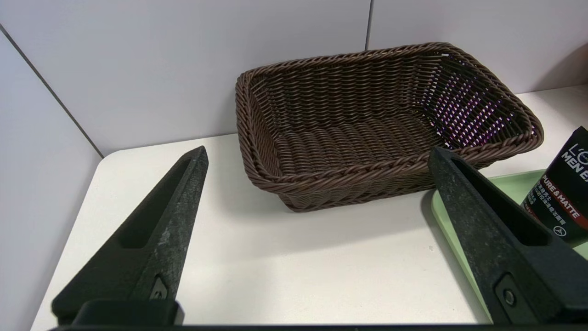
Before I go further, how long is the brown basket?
0.299 m
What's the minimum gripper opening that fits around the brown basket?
0.191 m
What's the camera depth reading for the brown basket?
0.441 m
